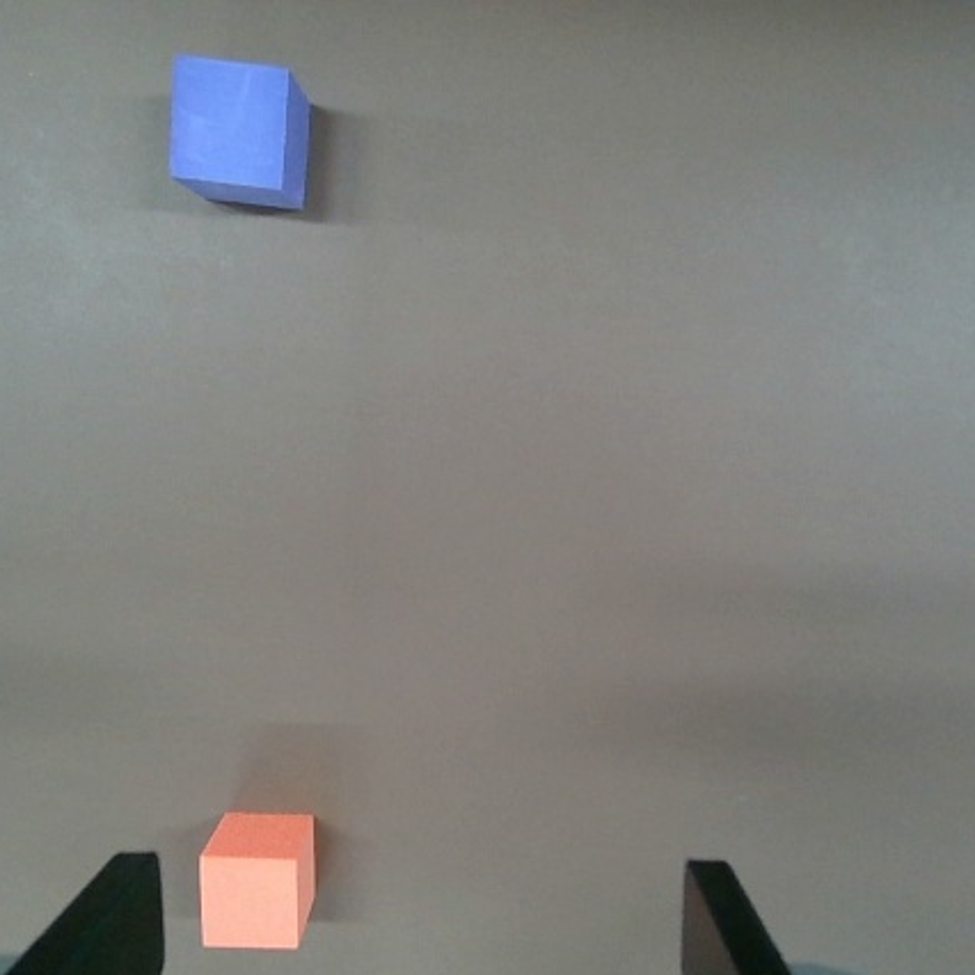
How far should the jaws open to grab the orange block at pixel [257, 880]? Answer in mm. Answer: approximately 71 mm
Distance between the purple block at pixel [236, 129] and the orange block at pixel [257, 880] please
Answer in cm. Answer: approximately 43.1 cm
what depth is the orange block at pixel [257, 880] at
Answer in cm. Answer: approximately 54.6 cm
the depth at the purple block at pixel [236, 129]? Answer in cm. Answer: approximately 45.5 cm
